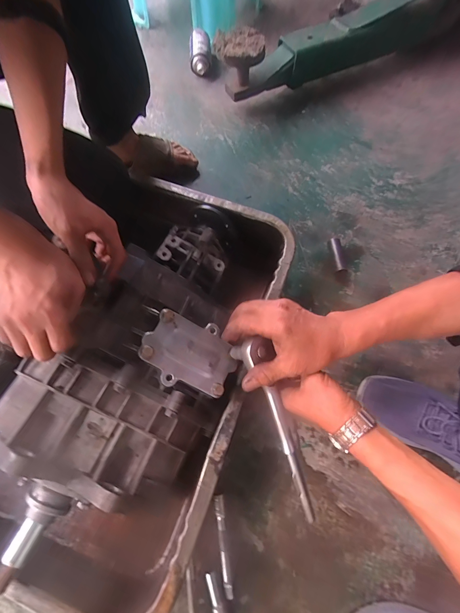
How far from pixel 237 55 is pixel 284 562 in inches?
38.82

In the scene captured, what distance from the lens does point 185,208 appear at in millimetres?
584

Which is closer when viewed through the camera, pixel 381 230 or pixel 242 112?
pixel 381 230

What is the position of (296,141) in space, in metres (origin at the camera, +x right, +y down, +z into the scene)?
(0.178, -0.439, 0.784)

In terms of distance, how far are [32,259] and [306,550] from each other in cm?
53.3

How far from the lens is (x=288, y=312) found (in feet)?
1.107

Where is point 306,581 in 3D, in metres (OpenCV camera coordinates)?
(0.111, 0.398, 0.425)

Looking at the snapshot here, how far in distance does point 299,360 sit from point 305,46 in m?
0.840

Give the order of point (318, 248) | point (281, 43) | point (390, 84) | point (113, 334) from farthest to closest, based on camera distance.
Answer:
point (390, 84), point (281, 43), point (318, 248), point (113, 334)

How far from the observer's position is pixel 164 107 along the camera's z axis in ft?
2.682

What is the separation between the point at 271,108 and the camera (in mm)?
825

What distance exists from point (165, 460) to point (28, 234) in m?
0.299

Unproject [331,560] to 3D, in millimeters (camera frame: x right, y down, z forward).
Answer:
(151, 375, 435)

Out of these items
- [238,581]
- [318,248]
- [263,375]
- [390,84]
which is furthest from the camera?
[390,84]

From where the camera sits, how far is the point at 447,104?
0.848 metres

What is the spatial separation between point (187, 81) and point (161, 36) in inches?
10.40

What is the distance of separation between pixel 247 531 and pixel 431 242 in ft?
2.268

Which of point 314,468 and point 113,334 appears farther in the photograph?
point 314,468

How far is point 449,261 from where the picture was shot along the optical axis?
0.651m

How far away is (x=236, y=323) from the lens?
35.0 centimetres

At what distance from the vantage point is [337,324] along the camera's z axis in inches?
13.57

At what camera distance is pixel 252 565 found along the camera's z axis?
0.430 m
